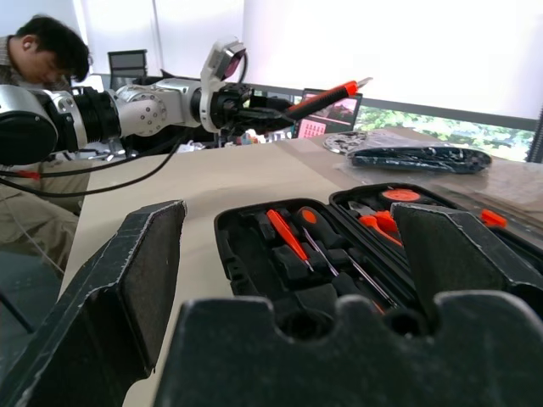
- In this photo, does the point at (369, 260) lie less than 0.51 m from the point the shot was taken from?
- yes
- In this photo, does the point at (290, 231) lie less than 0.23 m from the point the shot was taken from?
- no
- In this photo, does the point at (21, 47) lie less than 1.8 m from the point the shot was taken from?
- yes
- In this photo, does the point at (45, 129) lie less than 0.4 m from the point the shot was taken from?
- yes
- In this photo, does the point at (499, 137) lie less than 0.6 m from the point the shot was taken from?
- no
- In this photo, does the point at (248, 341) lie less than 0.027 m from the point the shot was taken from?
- no
